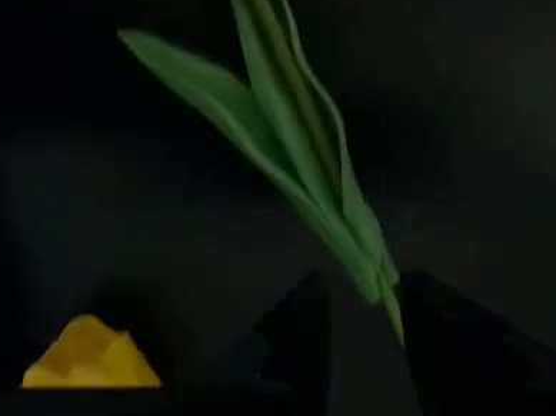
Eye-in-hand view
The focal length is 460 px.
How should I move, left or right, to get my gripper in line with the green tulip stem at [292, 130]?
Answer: Left!
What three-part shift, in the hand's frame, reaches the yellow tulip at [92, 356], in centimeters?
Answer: Go 7.0 centimeters left, 2.2 centimeters down and 0.2 centimeters forward.
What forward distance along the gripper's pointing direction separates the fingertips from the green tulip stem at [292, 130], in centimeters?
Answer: About 2.9 centimeters along the axis.
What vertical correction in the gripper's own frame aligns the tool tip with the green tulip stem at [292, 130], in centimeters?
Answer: For the arm to point straight at the green tulip stem at [292, 130], its up/down shift in the gripper's own frame is 3.1 centimeters up.
